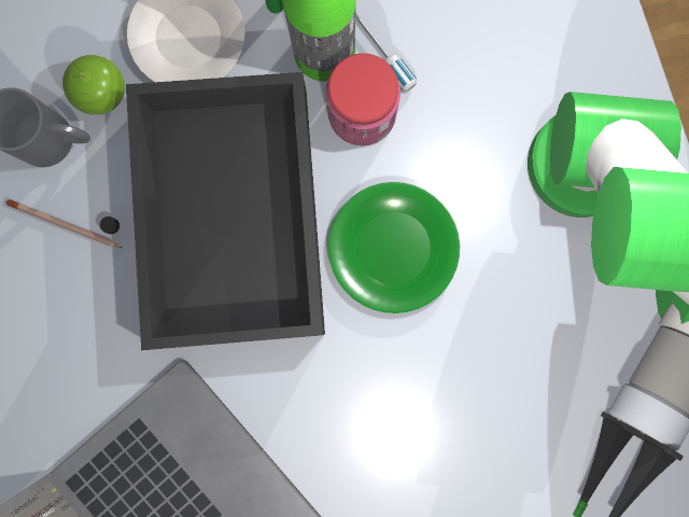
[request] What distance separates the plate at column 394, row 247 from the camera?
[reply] about 36.5 inches
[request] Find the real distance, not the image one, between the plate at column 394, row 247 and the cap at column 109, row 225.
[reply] about 13.5 inches
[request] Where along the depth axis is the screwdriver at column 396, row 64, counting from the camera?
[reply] about 36.5 inches
